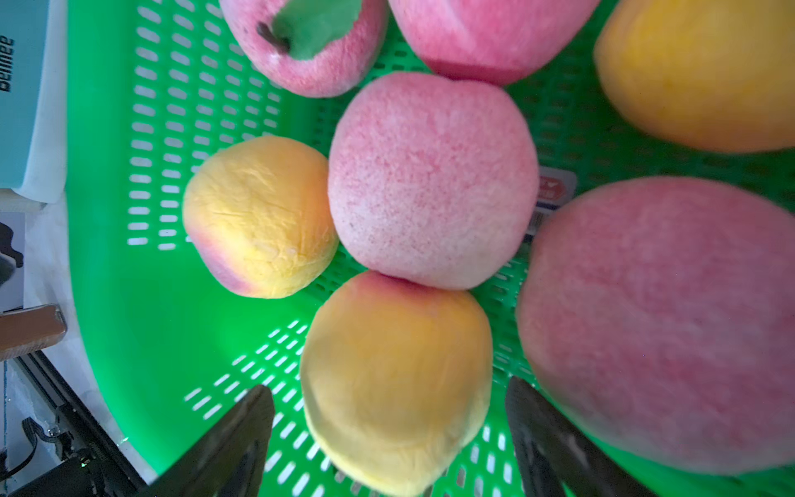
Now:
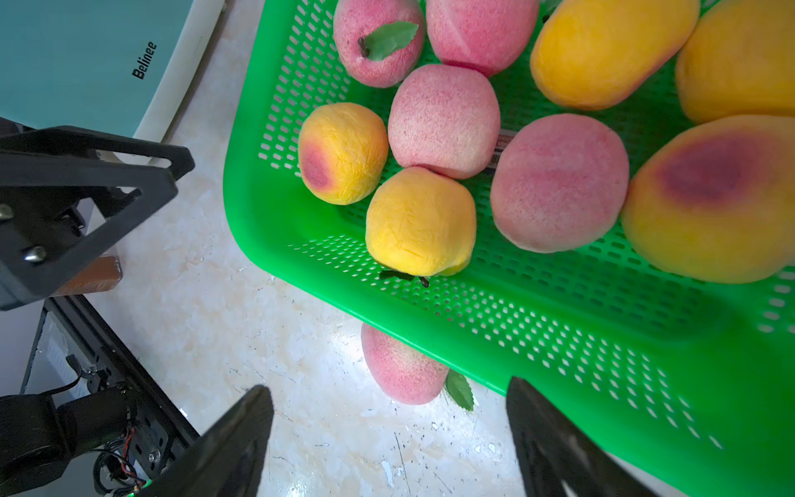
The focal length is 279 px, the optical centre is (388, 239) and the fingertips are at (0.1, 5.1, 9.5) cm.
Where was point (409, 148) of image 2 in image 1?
[363, 252]
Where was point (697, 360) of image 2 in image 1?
out of view
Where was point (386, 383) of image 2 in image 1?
out of view
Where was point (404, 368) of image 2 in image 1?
out of view
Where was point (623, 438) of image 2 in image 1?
out of view
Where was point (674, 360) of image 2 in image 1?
out of view
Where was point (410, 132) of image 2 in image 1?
[360, 227]
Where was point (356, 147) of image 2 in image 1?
[273, 236]
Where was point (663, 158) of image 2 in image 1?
out of view
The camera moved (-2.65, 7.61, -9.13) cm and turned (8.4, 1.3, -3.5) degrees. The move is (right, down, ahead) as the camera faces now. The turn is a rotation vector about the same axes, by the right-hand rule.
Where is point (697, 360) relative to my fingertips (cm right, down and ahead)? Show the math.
Match in image 1: out of view, so can't triangulate
Depth ≈ 16.0 cm
Right of the camera ≈ 17.8 cm
Down from the camera ≈ 6.5 cm
From the fingertips = (right, down, depth) − fingertips = (17.8, 6.5, 16.0) − (0.1, 5.1, 9.5) = (17.7, 1.4, 6.5) cm
Is that point where the fingertips would close? no
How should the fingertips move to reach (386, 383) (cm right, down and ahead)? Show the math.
Match in image 1: out of view, so can't triangulate
Depth ≈ 19.1 cm
Right of the camera ≈ -0.1 cm
Down from the camera ≈ 9.2 cm
From the fingertips = (right, down, depth) − fingertips = (-0.1, 9.2, 19.1) − (0.1, 5.1, 9.5) = (-0.2, 4.1, 9.6) cm
Is that point where the fingertips would close? no
